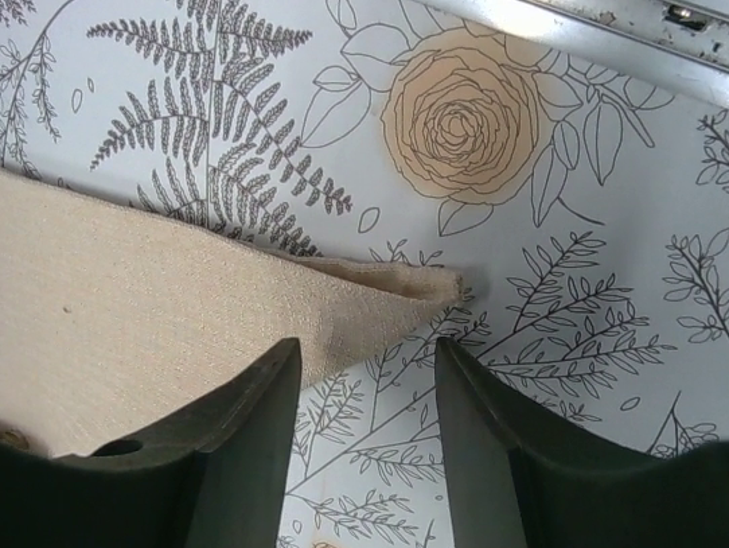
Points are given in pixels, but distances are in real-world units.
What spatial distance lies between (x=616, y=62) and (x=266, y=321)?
0.404ft

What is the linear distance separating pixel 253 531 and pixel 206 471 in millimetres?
31

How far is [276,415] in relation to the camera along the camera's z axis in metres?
0.11

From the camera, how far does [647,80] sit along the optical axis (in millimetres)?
111

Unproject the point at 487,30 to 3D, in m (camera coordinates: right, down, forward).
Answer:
(0.028, -0.055, 0.119)

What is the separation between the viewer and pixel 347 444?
18.0cm

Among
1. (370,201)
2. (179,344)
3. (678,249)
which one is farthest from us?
(179,344)

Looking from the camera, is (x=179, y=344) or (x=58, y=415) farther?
(x=58, y=415)

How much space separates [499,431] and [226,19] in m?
0.13

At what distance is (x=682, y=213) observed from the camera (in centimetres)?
11.6

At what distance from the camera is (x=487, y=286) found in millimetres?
140

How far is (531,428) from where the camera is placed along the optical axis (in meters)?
0.08

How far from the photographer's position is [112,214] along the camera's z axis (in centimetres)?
18.7

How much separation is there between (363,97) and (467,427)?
8.5 cm

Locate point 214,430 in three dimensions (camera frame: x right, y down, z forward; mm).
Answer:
(-24, 25, 83)

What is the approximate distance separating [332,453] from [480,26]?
14.1 cm

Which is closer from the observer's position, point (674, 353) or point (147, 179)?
point (674, 353)

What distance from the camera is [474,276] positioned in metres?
0.14

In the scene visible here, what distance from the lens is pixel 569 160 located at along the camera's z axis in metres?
0.12

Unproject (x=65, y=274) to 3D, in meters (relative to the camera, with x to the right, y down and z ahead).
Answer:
(-0.119, 0.000, 0.210)

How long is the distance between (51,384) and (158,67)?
0.532ft

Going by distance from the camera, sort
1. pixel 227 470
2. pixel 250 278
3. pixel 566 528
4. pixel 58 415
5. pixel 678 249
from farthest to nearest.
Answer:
pixel 58 415
pixel 250 278
pixel 678 249
pixel 227 470
pixel 566 528
